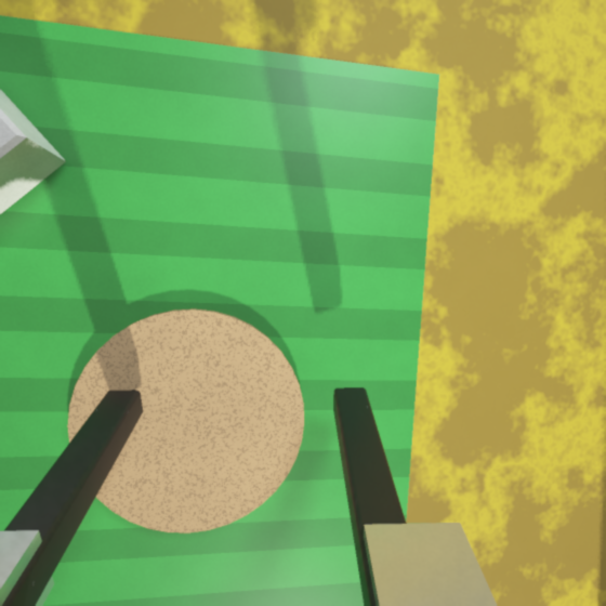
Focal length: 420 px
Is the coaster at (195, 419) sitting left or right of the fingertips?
left
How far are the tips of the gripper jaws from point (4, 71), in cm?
14.4 cm
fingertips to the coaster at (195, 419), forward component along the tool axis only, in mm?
5 mm
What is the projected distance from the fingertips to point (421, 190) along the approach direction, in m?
0.046 m
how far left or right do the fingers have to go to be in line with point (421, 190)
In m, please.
right 0.075 m
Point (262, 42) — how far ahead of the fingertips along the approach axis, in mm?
52 mm
